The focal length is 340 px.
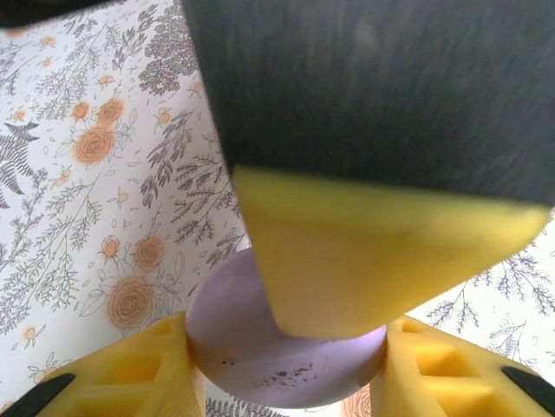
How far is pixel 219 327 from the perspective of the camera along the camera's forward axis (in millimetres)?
70

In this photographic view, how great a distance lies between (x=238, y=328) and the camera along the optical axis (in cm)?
6.9

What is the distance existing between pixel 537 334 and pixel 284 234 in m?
0.251

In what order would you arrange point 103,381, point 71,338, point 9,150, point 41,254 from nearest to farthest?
point 103,381
point 71,338
point 41,254
point 9,150

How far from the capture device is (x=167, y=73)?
36.5cm

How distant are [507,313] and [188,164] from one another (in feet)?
0.899

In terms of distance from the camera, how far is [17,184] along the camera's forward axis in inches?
13.44

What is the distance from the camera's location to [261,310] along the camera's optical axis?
0.067 metres

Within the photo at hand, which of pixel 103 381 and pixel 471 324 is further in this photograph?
pixel 471 324

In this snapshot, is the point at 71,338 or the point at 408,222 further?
the point at 71,338

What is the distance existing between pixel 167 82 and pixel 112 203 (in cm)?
14.3

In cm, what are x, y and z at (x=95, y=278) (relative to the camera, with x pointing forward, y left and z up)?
(28.3, 15.6, -5.8)

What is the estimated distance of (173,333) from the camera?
0.078 metres

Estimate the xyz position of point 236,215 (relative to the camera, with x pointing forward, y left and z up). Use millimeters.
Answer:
(282, 37, -5)

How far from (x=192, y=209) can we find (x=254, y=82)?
271 millimetres

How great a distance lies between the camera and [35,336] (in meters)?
0.272

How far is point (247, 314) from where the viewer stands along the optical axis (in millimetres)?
68

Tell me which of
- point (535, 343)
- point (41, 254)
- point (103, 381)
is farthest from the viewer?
point (41, 254)

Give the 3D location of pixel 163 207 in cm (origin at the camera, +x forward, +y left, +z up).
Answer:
(29.8, 10.3, 0.2)

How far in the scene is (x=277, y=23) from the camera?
0.031m

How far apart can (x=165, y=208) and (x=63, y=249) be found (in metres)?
0.100

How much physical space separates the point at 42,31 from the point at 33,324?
381 millimetres

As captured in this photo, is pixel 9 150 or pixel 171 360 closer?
pixel 171 360
